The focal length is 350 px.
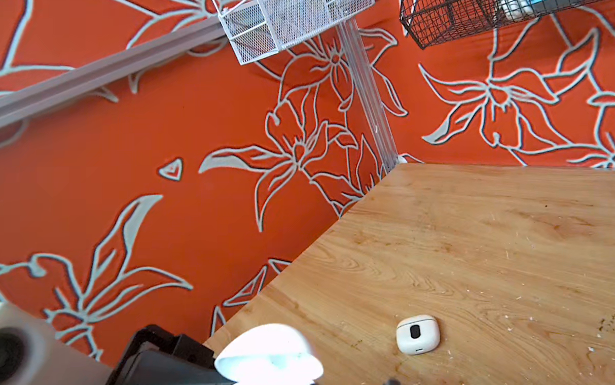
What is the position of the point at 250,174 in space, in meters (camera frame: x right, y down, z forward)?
(-0.111, -0.033, 0.724)

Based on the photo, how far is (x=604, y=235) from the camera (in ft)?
1.350

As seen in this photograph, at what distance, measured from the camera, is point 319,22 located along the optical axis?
621mm

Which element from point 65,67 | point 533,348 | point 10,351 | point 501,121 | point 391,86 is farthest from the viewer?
point 391,86

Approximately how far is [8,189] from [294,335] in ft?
1.819

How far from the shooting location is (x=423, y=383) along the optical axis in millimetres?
374

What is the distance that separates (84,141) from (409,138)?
662 mm

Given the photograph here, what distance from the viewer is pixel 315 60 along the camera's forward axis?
791mm

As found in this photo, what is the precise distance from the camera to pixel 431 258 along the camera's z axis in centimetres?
53.6

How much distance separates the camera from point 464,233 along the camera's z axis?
1.799ft

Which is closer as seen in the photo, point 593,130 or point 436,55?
point 593,130

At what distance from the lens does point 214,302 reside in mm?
700

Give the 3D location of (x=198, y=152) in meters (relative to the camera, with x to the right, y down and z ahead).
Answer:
(-0.192, -0.067, 0.665)

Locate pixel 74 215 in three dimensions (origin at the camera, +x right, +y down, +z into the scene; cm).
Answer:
(-34.4, 3.3, 57.3)

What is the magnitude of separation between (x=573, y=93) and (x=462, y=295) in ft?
1.250

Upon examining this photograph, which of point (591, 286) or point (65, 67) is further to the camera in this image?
point (65, 67)

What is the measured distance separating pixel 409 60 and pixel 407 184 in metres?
0.256

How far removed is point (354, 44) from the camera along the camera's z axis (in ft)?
2.706

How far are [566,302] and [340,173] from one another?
561mm

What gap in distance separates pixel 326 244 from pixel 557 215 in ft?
1.380

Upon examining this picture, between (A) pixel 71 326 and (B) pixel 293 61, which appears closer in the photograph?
(A) pixel 71 326

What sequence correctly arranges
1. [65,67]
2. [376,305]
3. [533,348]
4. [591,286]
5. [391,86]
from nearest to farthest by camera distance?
[533,348], [591,286], [376,305], [65,67], [391,86]

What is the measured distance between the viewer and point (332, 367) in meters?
0.454
